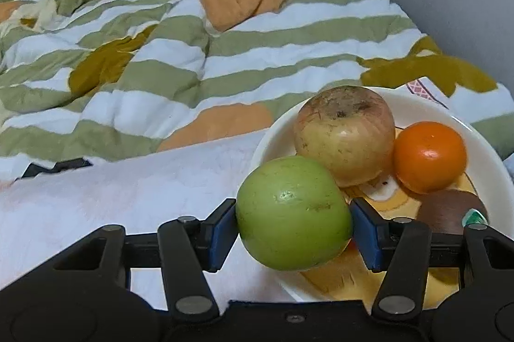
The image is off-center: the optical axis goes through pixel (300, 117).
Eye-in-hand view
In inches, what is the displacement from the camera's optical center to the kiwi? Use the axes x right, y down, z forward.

3.9, 2.1, 7.8

